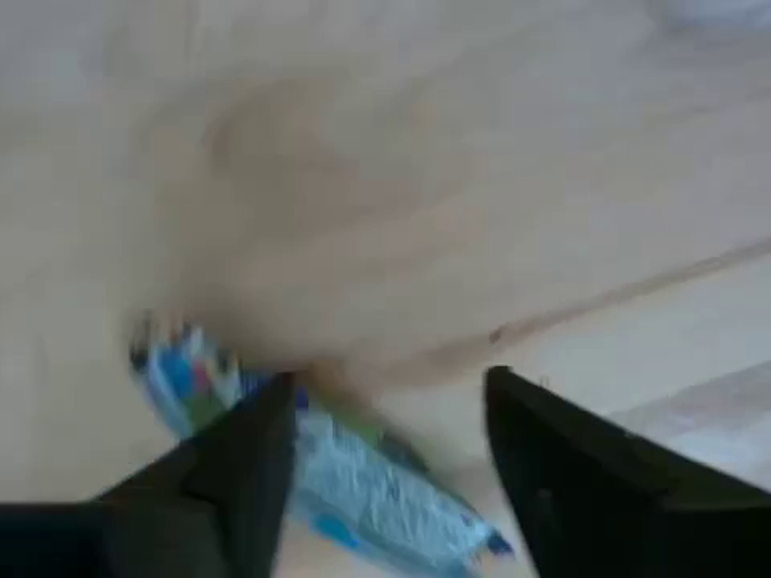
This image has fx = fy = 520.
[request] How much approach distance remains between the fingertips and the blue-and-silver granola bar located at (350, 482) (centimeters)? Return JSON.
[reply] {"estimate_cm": 3.0}
